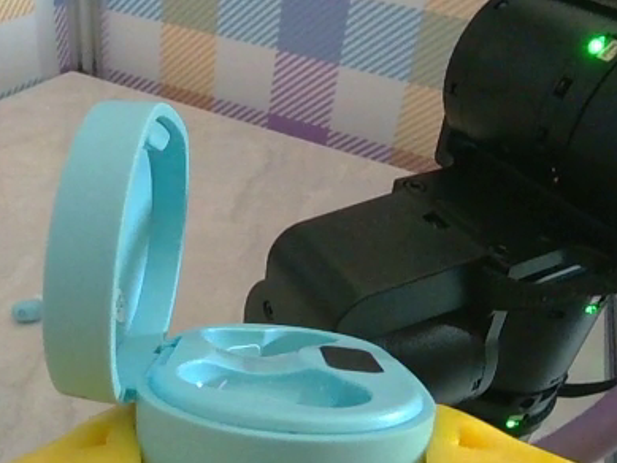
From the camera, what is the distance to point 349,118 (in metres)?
0.813

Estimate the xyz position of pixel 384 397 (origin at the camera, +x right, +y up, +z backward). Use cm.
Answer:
(0.9, -1.9, -7.4)

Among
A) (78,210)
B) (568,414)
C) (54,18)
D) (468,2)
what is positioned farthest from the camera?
(54,18)

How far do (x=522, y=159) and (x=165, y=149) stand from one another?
126 millimetres

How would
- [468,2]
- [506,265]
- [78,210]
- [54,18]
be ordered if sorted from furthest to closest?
[54,18] → [468,2] → [506,265] → [78,210]

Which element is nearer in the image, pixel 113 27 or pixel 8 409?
pixel 8 409

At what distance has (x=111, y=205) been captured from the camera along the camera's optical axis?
64 mm

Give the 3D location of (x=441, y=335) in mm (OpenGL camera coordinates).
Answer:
(37, -29, -178)

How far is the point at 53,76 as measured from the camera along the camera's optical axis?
0.866m

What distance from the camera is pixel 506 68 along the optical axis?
0.184 metres

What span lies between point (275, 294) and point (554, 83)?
98 millimetres

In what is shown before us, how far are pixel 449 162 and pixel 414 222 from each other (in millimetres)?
50

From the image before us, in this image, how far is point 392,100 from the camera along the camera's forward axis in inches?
30.72

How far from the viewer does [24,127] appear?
688 mm

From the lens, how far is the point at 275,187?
2.143 feet

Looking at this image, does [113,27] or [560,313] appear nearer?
[560,313]

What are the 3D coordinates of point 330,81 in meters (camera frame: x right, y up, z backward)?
(0.028, 0.193, -0.798)

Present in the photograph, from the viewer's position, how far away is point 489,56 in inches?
7.42

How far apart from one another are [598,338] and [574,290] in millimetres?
387

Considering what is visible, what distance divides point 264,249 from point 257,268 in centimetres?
2.9

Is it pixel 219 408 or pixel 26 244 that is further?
pixel 26 244

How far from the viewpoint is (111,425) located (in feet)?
0.259

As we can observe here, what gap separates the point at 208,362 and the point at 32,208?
536mm
